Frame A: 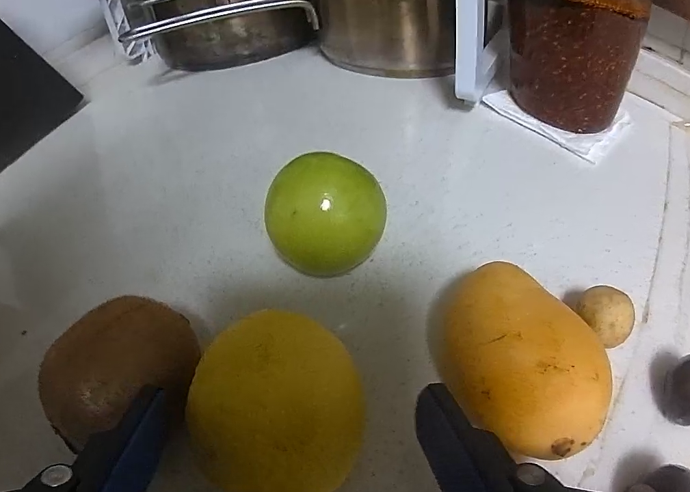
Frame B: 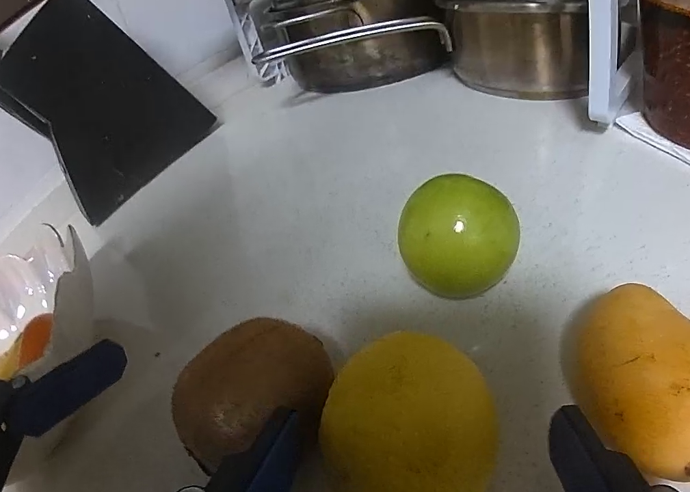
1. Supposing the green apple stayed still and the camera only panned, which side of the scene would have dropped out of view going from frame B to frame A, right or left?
left
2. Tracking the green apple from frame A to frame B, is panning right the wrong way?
no
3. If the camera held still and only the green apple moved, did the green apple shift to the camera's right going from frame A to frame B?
yes
